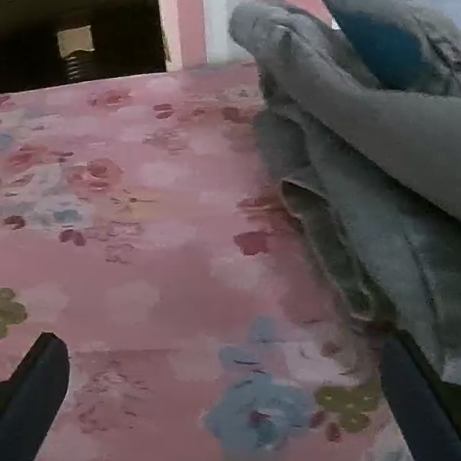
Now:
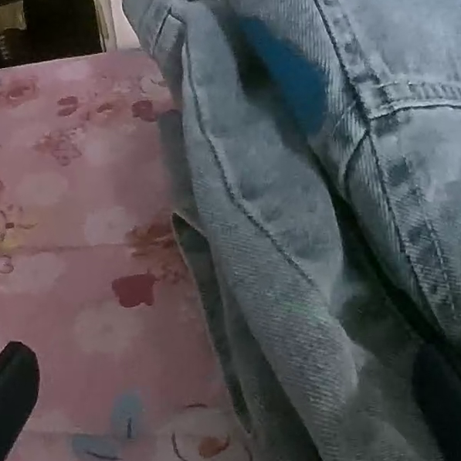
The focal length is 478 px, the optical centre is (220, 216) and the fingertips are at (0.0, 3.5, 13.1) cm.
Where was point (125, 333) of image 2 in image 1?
[251, 273]
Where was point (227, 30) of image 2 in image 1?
[325, 32]
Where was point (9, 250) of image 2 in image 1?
[137, 218]
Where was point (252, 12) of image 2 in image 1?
[357, 10]
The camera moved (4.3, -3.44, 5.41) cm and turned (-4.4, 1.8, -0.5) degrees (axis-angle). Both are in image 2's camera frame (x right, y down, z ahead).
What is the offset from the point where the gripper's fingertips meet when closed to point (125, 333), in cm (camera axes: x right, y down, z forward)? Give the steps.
In image 1: (251, 273)
Lens distortion: small
Without the rotation = (251, 273) rotated by (4.4, -1.8, 0.5) degrees = (235, 236)
Shift in x = 235 − 125 = 110 px
Pixels from centre = 235 − 220 = 15 px
Depth = (focal length × move right − pixels from centre × move ahead) / shift = (478 × 4.3 − 15 × 5.41) / 110 = (2055.4 − 81.15) / 110 = 1974.25 / 110 = 17.9 cm
Right of the camera ≈ -3.7 cm
Down from the camera ≈ 4.5 cm
Offset = (right, down, depth) − fingertips = (-3.7, 4.5, 17.9) − (0.0, 3.5, 13.1) = (-3.7, 1.0, 4.8) cm
Between the fingers? no
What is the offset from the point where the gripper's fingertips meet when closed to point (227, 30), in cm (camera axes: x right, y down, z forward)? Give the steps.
In image 1: (325, 32)
Lens distortion: too large to triangulate
Estimated depth ≈ 15.4 cm
Right of the camera ≈ 0.2 cm
Down from the camera ≈ -6.3 cm
Offset = (right, down, depth) − fingertips = (0.2, -6.3, 15.4) − (0.0, 3.5, 13.1) = (0.2, -9.8, 2.3) cm
Between the fingers? no
